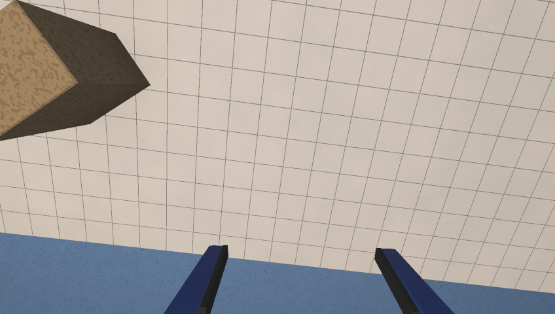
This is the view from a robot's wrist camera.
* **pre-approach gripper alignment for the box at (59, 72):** left by 5.0 in, up by 3.3 in
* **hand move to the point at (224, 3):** left by 2.2 in, up by 5.4 in, forward by 4.4 in
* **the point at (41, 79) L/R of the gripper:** left
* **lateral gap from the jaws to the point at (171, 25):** left by 3.8 in
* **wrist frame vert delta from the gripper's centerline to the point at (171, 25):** up by 4.8 in
